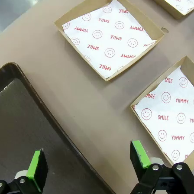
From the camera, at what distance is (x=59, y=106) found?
0.25 meters

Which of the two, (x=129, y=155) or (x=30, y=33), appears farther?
(x=30, y=33)

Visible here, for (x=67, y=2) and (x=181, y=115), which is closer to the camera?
(x=181, y=115)

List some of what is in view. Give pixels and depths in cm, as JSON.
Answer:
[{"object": "paper-lined box", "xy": [178, 113], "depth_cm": 23.8}]

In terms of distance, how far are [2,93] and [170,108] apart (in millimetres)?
301

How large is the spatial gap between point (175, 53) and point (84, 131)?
0.688ft

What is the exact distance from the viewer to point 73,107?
0.819 ft

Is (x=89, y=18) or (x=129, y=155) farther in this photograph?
(x=89, y=18)

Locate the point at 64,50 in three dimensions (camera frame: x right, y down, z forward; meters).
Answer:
(-0.056, -0.082, 0.267)

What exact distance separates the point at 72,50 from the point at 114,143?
0.17 meters

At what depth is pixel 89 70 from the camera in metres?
0.26

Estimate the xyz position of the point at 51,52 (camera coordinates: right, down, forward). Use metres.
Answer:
(-0.082, -0.081, 0.268)

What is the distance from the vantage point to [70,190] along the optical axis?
22.5 centimetres

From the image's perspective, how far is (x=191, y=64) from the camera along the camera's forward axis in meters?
0.22

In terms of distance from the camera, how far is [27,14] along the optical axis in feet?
0.95

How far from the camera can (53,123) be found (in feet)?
0.80

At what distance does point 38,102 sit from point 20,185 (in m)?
0.18

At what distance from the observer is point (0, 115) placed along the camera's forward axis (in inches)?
9.92
